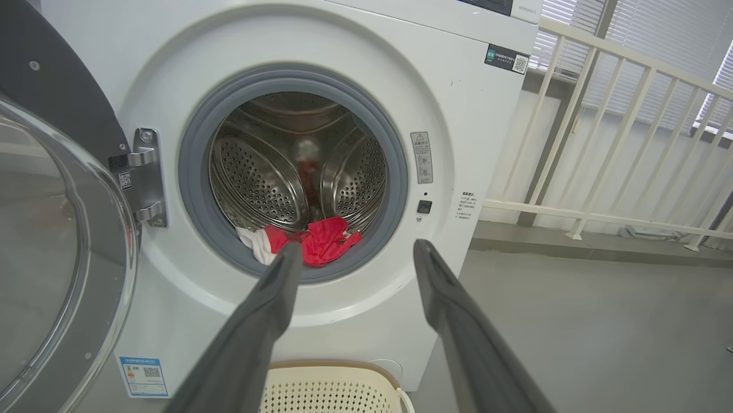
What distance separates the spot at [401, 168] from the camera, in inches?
16.9 in
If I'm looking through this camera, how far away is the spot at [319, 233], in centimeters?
54.2 cm
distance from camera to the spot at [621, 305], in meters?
1.175 m
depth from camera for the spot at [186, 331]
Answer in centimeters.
46.4 cm
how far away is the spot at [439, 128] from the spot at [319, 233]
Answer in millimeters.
289 mm
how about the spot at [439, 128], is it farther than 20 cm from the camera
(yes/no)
yes
